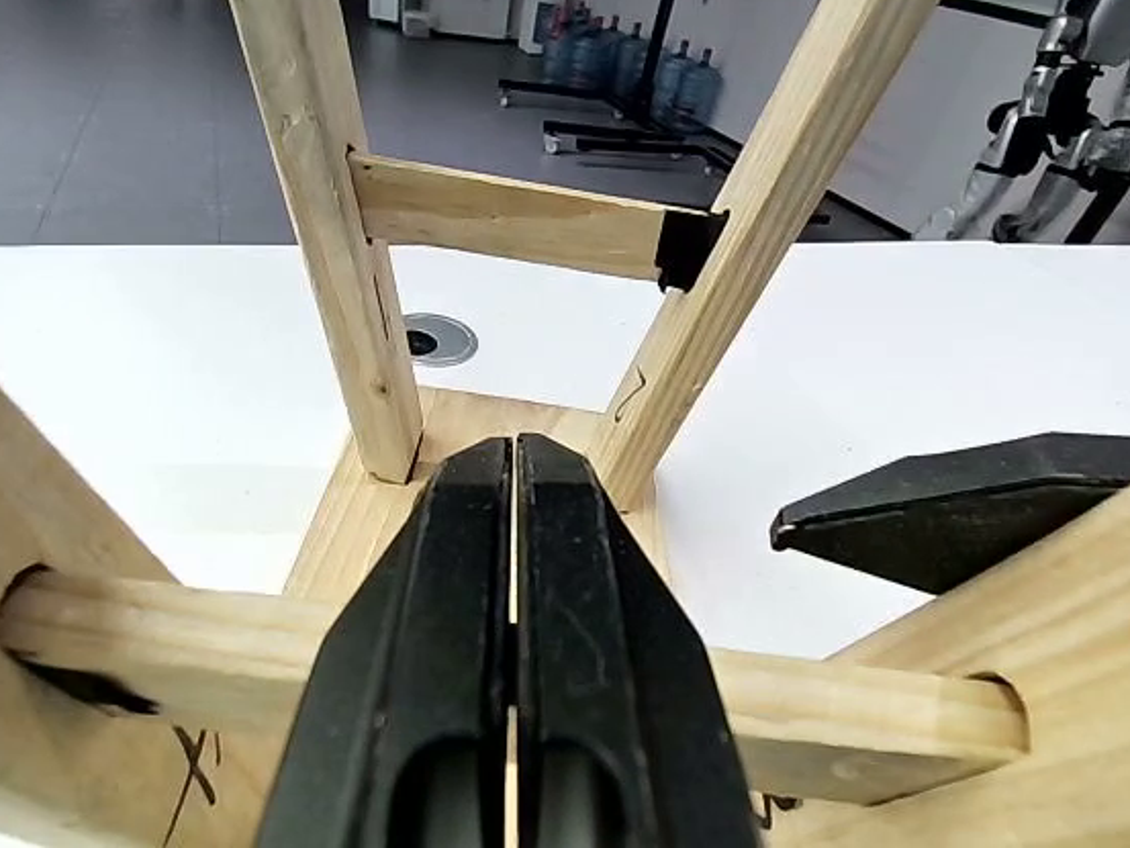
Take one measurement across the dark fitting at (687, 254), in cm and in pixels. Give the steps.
Actual size ≈ 2.6 cm
Opposite edges: (681, 290), (695, 213)
Apparent size = √((695 - 681)² + (290 - 213)²) = 78 px
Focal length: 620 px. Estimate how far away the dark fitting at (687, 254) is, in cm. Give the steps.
Distance = focal length · actual size / apparent size = 620 · 2.6 / 78 = 20.7 cm
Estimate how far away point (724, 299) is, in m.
0.21
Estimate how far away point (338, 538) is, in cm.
24.6
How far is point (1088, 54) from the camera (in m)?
1.49
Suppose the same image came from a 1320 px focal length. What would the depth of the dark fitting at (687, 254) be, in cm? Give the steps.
Distance = focal length · actual size / apparent size = 1320 · 2.6 / 78 = 44.0 cm
